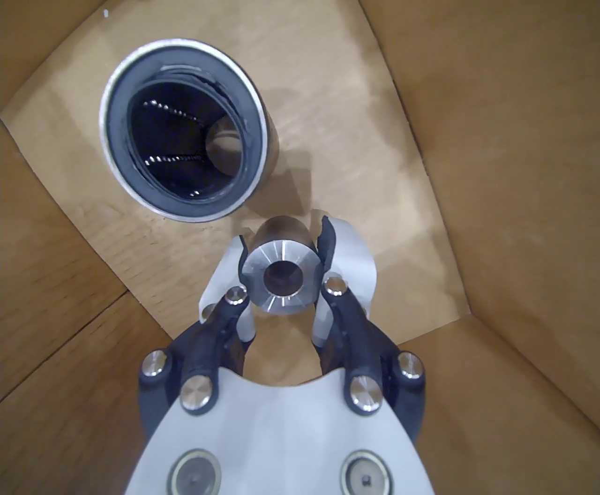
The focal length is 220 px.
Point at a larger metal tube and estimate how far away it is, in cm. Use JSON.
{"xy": [183, 129], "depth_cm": 9.3}
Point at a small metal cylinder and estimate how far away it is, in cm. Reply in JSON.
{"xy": [281, 281], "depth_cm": 10.2}
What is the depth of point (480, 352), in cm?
13.8
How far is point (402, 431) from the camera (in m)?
0.050
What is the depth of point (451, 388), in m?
0.130
